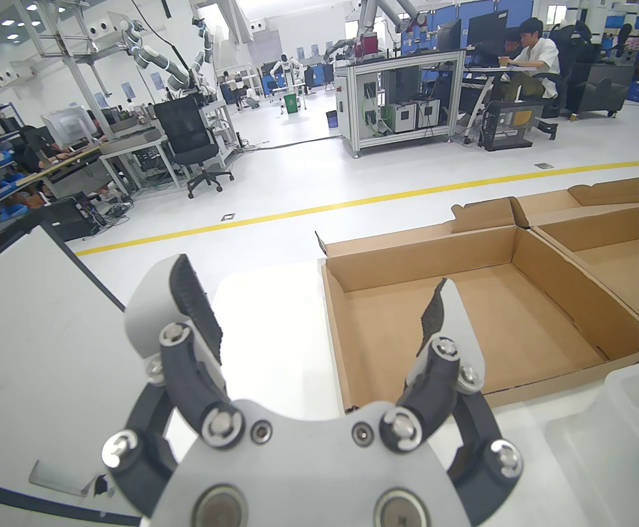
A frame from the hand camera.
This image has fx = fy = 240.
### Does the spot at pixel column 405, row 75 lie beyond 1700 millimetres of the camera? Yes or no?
Yes

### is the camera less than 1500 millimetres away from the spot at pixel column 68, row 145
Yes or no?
No

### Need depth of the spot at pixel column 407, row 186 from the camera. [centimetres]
215.3 centimetres

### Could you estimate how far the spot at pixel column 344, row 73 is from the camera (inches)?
100.0 inches

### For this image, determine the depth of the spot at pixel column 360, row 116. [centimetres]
272.5 centimetres

